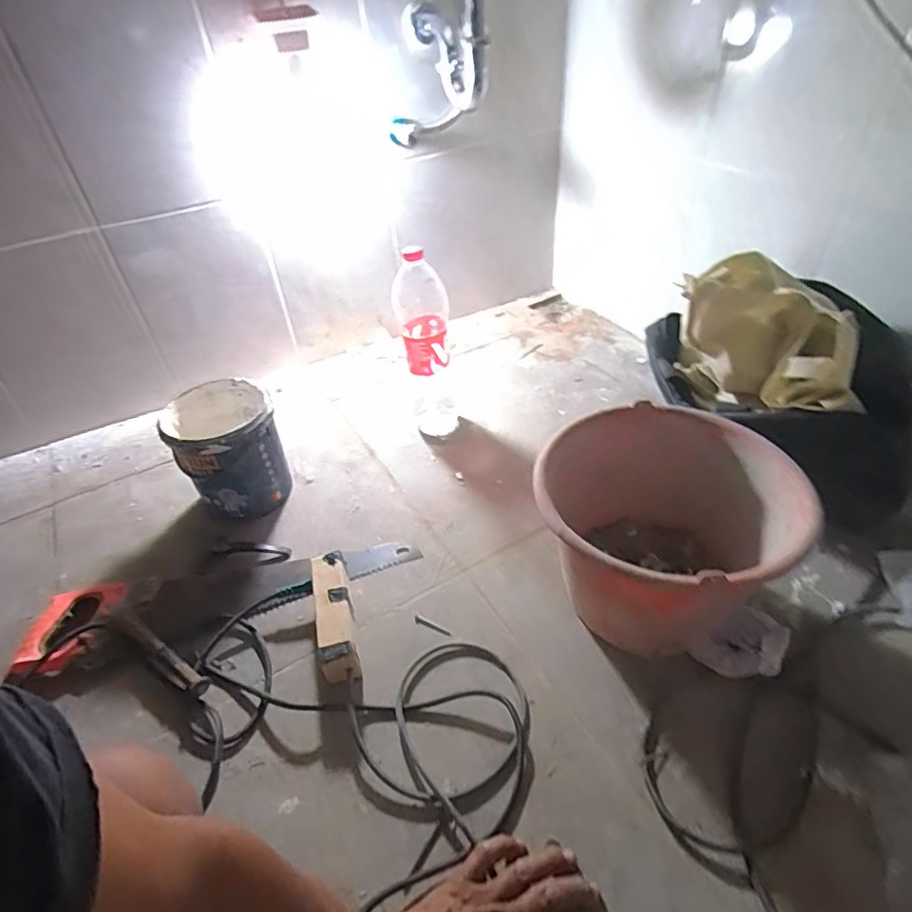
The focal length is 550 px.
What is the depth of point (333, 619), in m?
0.665
